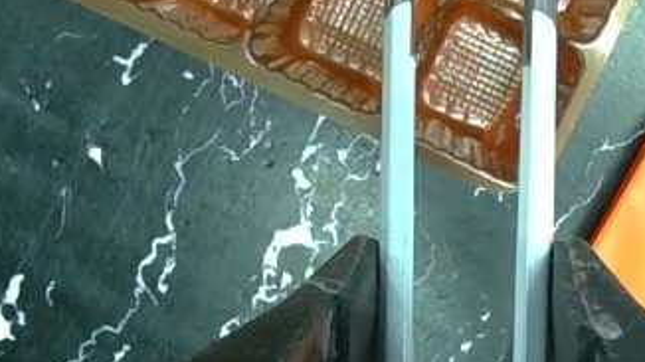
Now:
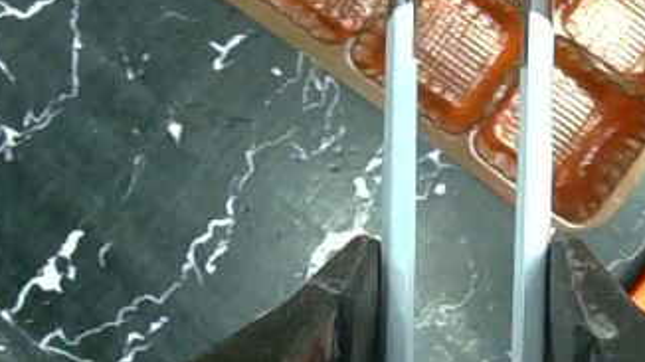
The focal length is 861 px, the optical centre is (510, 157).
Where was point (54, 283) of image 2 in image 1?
[5, 332]
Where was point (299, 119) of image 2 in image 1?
[222, 120]
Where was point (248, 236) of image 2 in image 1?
[193, 248]
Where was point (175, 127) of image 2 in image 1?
[95, 151]
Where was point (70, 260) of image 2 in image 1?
[16, 305]
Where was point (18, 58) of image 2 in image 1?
out of view
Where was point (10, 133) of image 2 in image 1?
out of view
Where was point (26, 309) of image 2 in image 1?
out of view
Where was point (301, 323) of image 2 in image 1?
on the gripper
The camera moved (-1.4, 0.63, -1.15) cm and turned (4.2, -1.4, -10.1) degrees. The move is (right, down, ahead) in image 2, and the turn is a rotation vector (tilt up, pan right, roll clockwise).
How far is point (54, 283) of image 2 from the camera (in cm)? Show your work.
In image 1: (5, 332)
Lens distortion: small
Without the rotation = (5, 332) rotated by (-4.2, 1.4, 10.1) degrees = (-2, 305)
Disparity in x = -2 - 54 = -56 px
Pixels from centre = -2 - 510 = -512 px
Depth = (focal length × move right - pixels from centre × move ahead) / disparity = (861 × (-1.4) - (-512) × (-1.15)) / (-56) = (-1205.4 - 588.8) / (-56) = -1794.2 / (-56) = 32.0 cm
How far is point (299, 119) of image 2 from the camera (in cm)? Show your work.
In image 1: (222, 120)
Lens distortion: small
Without the rotation = (222, 120) rotated by (-4.2, 1.4, 10.1) degrees = (251, 135)
Disparity in x = 251 - 299 = -48 px
Pixels from centre = 251 - 510 = -259 px
Depth = (focal length × move right - pixels from centre × move ahead) / disparity = (861 × (-1.4) - (-259) × (-1.15)) / (-48) = (-1205.4 - 297.85) / (-48) = -1503.25 / (-48) = 31.3 cm
